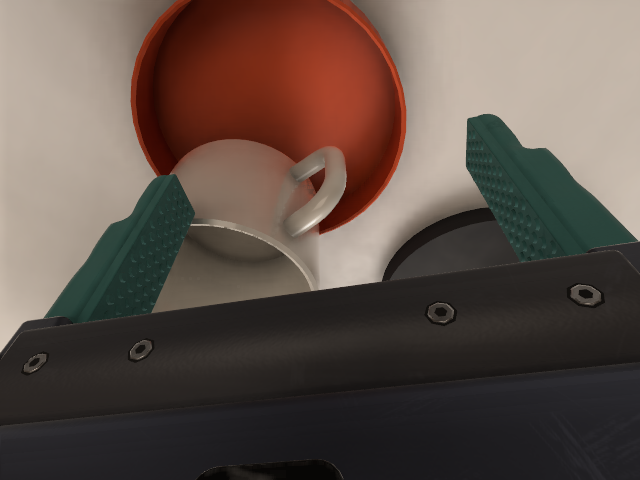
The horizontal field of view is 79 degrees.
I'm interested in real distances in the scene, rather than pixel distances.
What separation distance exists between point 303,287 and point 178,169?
0.342ft

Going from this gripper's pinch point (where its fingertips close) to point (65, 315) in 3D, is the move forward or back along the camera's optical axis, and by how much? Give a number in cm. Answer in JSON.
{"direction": "back", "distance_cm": 5.3}

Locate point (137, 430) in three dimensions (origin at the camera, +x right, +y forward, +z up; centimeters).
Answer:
(-2.6, 5.4, -2.7)

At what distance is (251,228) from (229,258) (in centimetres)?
13.3

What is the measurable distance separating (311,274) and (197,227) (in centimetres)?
12.6

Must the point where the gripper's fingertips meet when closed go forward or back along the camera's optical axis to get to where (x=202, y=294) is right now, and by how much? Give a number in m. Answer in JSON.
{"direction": "forward", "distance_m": 0.117}

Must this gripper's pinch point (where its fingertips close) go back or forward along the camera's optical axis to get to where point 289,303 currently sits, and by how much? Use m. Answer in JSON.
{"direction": "back", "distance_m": 0.083}

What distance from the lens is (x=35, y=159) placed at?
293 millimetres

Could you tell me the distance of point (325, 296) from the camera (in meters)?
0.067

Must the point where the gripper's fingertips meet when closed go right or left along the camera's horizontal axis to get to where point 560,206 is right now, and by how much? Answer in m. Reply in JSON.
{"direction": "right", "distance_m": 0.056}

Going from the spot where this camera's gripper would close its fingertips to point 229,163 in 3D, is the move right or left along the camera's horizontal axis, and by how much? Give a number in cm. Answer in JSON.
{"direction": "left", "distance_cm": 5.0}

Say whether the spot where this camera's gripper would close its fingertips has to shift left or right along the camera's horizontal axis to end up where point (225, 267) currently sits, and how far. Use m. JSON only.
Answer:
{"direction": "left", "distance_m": 0.072}

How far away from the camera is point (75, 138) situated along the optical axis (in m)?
0.281

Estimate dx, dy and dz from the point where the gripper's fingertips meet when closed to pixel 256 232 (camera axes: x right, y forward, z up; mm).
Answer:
(-29, 26, -24)

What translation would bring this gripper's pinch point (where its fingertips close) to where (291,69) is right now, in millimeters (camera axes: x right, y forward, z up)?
(-18, 95, 81)

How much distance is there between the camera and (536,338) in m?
0.053

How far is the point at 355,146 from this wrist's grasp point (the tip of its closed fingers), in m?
0.137

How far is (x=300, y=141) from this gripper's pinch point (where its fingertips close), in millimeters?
134

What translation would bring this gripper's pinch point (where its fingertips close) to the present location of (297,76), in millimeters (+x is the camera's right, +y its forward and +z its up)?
(-14, 98, 78)

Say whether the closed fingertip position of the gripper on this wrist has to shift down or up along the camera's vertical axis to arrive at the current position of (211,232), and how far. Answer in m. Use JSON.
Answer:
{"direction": "down", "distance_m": 0.022}
